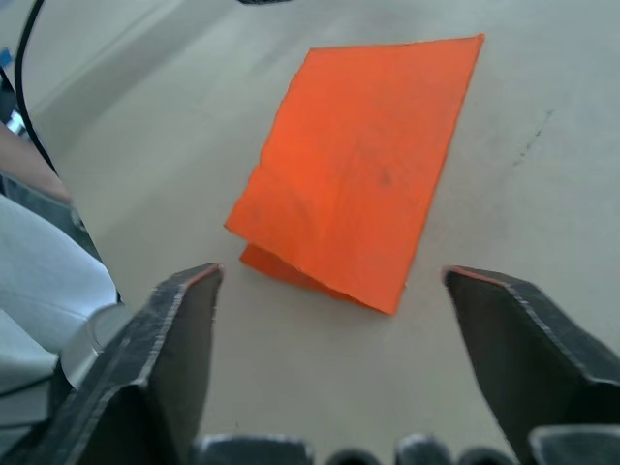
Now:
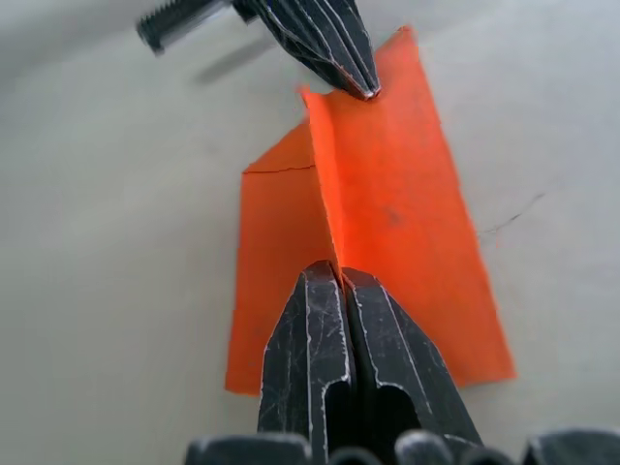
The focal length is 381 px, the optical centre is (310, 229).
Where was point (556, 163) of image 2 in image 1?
[559, 89]
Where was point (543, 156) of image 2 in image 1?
[548, 87]
